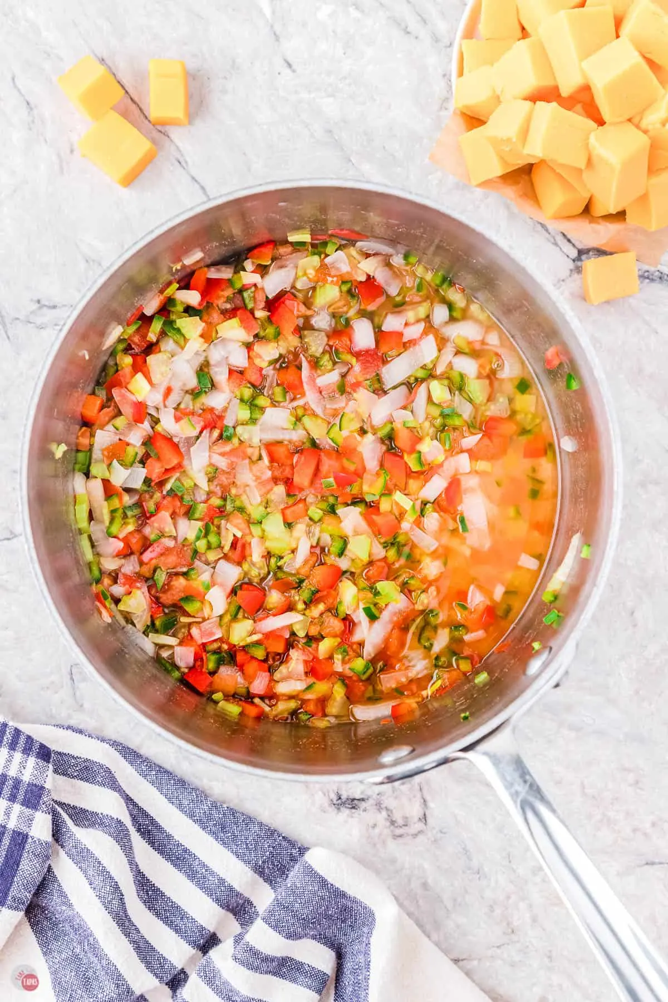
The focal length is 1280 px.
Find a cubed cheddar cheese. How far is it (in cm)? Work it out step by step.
Position in the image: (617, 165)
Edges: (613, 211), (621, 122)
Size in pixels = √((621 − 613)² + (211 − 122)²) = 89 px
Actual size ≈ 3.0 cm
Distance = focal length × actual size ÷ size in pixels = 1280 × 3.0 ÷ 89 = 43.1 cm
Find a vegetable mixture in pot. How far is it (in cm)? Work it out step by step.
Position in the image: (314, 483)
Edges: (242, 255), (391, 716)
Size in pixels = √((391 − 242)² + (716 − 255)²) = 484 px
Actual size ≈ 17.9 cm
Distance = focal length × actual size ÷ size in pixels = 1280 × 17.9 ÷ 484 = 47.3 cm
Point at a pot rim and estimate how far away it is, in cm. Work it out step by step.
Position in the image: (551, 664)
Edges: (140, 239), (511, 720)
Size in pixels = √((511 − 140)² + (720 − 239)²) = 607 px
Actual size ≈ 20.5 cm
Distance = focal length × actual size ÷ size in pixels = 1280 × 20.5 ÷ 607 = 43.2 cm
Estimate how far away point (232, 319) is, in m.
0.471
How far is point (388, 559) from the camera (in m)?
0.472
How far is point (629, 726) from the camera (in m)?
0.492
